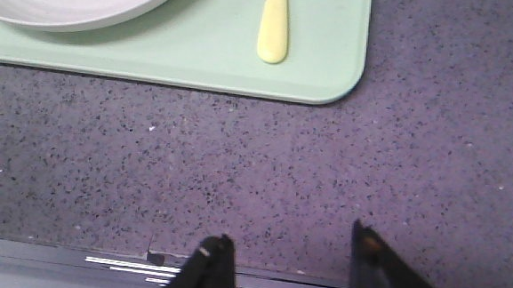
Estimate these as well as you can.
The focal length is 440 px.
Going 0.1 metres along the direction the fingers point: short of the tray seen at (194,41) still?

yes

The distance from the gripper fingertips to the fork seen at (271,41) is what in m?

0.232 metres

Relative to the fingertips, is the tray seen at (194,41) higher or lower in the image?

higher

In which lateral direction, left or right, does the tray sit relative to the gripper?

left

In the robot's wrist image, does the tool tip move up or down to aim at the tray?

up

